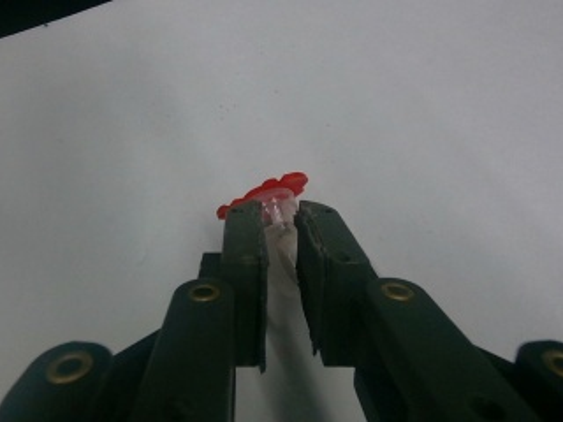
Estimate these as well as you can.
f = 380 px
What's the camera depth reading for the point at <498, 305>? Use a full sentence. -> The point at <498, 305> sits 11.4 centimetres from the camera.
Of the point at <171, 280> and the point at <423, 58>, which one is farther from the camera? Use a full sentence. -> Of the point at <423, 58> and the point at <171, 280>, the one farther from the camera is the point at <423, 58>.
the depth at the point at <305, 283>? Use a full sentence. -> Seen from the camera, the point at <305, 283> lies at a depth of 8.5 centimetres.
The point at <347, 241> — depth? Use a full sentence. -> Judging by eye, the point at <347, 241> is 8.0 centimetres from the camera.
depth from camera for the point at <292, 83>
Use a full sentence. -> The distance from the camera to the point at <292, 83> is 15.5 centimetres.
Range to the point at <118, 189>? Use a full sentence. -> In this image, the depth of the point at <118, 189> is roughly 13.5 centimetres.
